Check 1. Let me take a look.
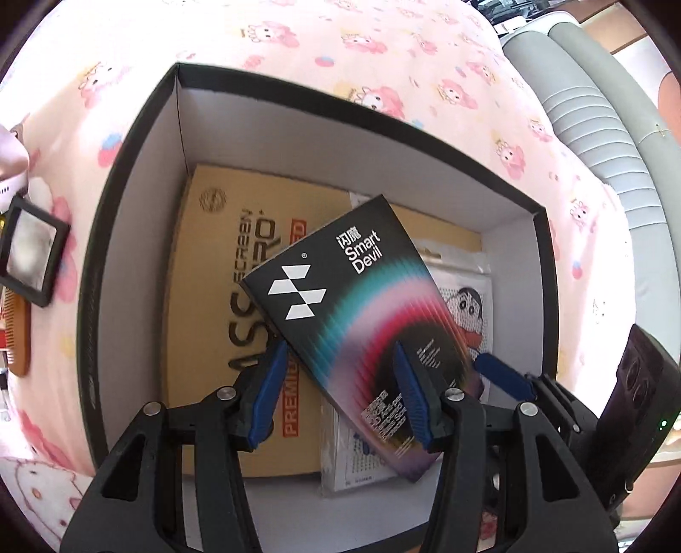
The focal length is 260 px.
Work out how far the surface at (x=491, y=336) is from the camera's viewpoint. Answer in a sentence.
The depth is 19.3 cm.
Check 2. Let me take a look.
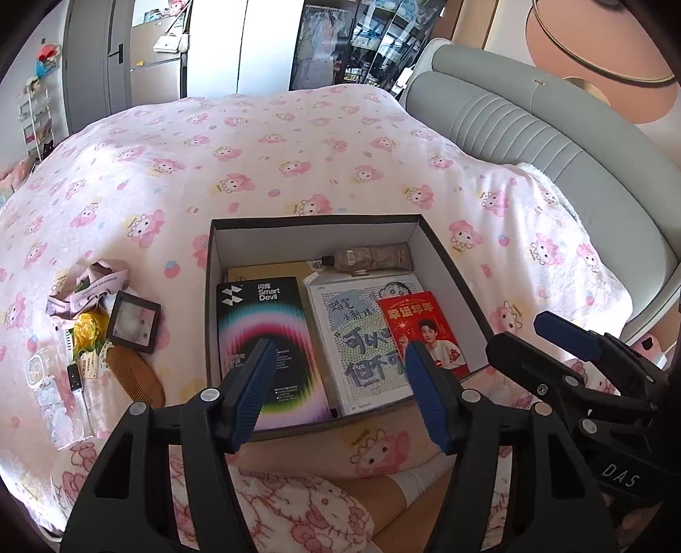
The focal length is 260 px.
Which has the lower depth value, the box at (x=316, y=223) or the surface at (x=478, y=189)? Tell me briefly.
Going with the box at (x=316, y=223).
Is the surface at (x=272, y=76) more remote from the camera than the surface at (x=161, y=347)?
Yes.
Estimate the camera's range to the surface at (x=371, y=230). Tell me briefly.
Around 36.8 cm.
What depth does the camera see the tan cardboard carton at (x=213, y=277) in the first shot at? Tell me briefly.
Around 13.1 cm.
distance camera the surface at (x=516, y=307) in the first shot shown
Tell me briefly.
Roughly 19.7 cm.
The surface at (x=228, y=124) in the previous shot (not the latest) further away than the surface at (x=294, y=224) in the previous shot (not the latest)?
No.
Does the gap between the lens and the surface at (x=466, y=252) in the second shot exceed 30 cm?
Yes.
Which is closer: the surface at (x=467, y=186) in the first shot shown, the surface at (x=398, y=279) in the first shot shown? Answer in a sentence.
The surface at (x=398, y=279) in the first shot shown is nearer the lens.
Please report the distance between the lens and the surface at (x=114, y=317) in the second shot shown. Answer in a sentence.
The depth is 24.9 cm.
